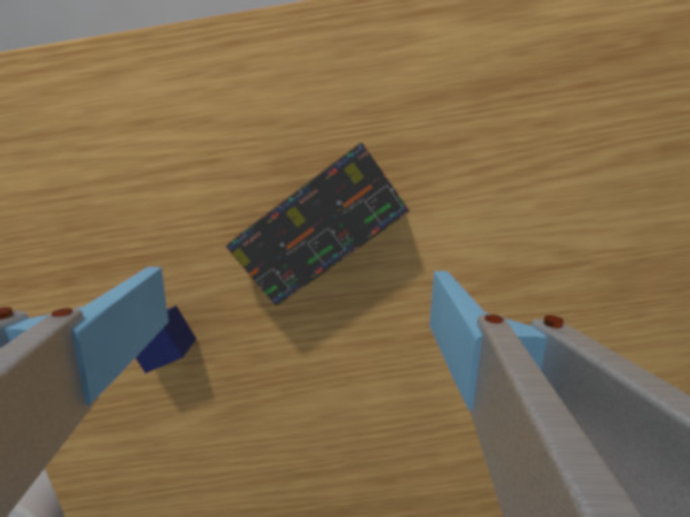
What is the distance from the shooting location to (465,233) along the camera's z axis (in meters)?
0.37

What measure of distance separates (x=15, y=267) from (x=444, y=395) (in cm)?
42.1

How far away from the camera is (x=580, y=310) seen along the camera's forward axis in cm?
39.0

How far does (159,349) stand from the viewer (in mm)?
354

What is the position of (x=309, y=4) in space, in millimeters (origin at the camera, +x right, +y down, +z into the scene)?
(-28, -197, 317)

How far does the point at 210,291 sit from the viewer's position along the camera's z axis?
1.248ft

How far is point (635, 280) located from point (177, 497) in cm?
51.5

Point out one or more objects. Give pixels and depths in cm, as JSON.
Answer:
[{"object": "box", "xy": [318, 225], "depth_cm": 32.5}, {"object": "cube", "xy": [167, 342], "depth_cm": 35.2}]

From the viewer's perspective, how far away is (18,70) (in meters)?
0.33

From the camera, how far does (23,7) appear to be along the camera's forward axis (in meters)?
1.14

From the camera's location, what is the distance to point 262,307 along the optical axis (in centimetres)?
38.5

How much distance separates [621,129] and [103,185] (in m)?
0.44

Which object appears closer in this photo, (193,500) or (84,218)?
(84,218)

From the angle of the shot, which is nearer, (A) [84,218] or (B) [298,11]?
(B) [298,11]

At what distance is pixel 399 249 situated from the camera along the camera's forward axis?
0.37m

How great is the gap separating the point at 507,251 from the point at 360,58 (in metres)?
0.21

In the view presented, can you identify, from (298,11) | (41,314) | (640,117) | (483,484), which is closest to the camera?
(298,11)

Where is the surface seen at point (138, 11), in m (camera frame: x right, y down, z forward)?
(-0.578, -0.691, 1.145)
